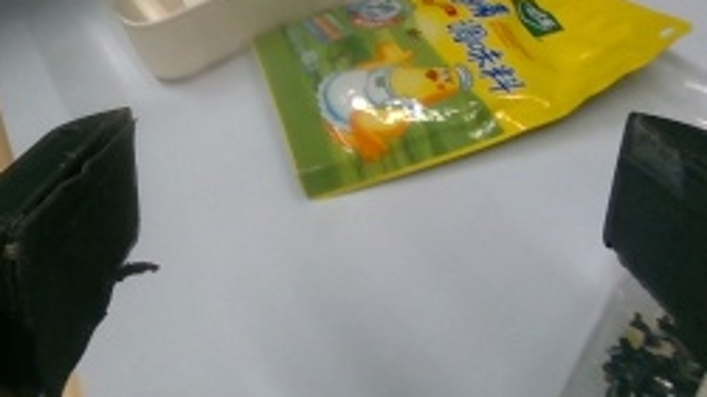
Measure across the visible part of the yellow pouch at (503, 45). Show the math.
True size: about 19.5 cm
Edge pixels: (284, 119), (631, 3)
Apparent size = sqrt((631 - 284)^2 + (119 - 3)^2) = 366 px
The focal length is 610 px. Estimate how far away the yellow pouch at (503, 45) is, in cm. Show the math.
Depth = focal length * true size / apparent size = 610 * 19.5 / 366 = 32.5 cm
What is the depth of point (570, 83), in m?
0.30
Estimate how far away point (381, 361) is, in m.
0.23
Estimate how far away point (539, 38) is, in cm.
33.2
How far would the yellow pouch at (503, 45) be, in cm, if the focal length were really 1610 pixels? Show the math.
Depth = focal length * true size / apparent size = 1610 * 19.5 / 366 = 85.8 cm
